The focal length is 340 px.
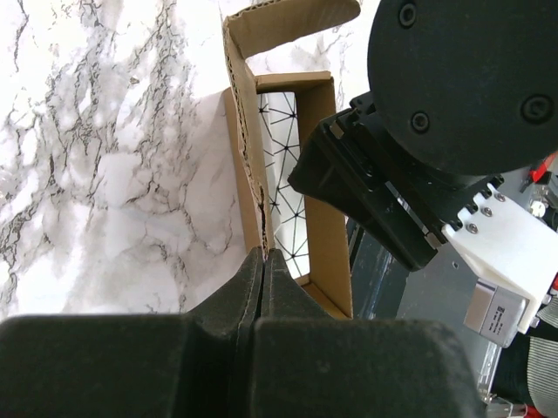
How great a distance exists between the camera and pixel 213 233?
31.6cm

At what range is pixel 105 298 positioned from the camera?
0.268m

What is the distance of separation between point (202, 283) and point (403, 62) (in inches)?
10.52

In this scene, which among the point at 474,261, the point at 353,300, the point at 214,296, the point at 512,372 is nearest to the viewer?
the point at 214,296

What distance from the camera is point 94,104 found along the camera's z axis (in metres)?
0.247

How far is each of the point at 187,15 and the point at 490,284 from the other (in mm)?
292

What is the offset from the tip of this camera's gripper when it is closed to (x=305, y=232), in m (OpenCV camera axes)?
(0.028, -0.002, 0.158)

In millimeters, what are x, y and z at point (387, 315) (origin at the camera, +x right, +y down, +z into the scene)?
(155, 149, 495)

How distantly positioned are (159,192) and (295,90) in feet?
0.453

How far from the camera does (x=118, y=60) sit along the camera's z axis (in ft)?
0.828

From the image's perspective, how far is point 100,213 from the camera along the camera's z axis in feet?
0.847

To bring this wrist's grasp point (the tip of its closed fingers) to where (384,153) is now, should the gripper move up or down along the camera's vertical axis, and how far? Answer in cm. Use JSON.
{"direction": "up", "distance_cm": 5.0}

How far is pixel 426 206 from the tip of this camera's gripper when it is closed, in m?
0.088

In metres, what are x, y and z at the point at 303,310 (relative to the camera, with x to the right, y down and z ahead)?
(0.005, 0.023, 0.082)

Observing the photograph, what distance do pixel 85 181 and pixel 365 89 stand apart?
0.323 meters

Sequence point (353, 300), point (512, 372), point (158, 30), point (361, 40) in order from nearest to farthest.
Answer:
point (158, 30), point (361, 40), point (353, 300), point (512, 372)

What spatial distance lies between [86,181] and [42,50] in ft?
0.295

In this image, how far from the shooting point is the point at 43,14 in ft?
0.734

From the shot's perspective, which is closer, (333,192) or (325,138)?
(325,138)

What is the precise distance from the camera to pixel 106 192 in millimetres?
259

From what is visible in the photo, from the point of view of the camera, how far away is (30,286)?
9.36 inches

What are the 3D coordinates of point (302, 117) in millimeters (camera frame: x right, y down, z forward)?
(17, -78, 281)

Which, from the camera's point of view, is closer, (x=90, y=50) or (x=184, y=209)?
(x=90, y=50)

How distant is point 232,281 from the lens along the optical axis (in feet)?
0.341

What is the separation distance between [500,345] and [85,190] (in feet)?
0.947

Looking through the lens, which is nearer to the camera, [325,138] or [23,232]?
[325,138]

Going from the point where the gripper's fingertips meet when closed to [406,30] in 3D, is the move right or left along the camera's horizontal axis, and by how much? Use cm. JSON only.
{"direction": "right", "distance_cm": 4.0}
